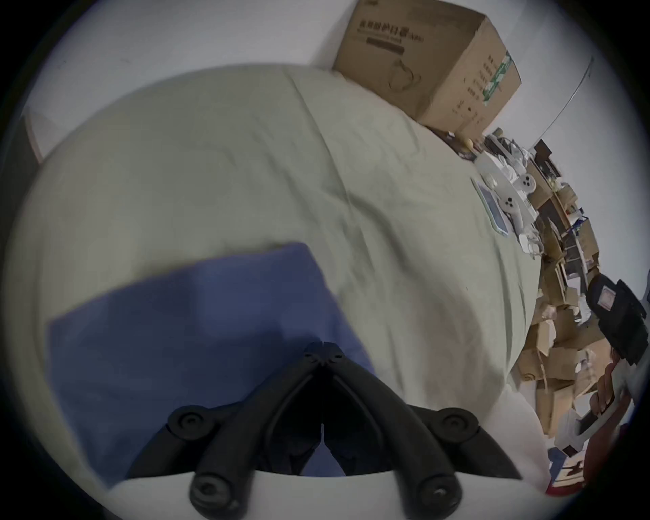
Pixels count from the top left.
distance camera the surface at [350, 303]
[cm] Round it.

14 centimeters

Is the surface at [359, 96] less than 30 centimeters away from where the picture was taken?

No

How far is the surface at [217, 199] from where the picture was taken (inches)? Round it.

6 inches

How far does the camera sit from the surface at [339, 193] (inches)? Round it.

7 inches

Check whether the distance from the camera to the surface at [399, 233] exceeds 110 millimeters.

Yes

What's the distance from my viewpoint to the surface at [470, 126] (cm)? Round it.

52 centimeters

